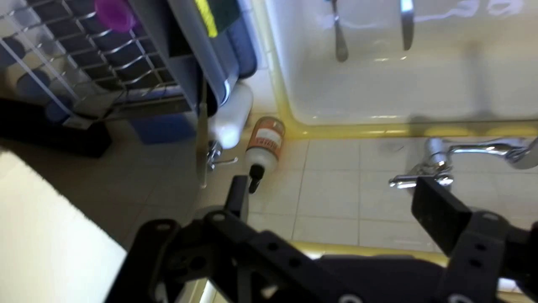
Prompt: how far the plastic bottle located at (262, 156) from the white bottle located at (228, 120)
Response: Straight line: 97 millimetres.

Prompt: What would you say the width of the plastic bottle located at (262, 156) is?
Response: 64 millimetres, roughly.

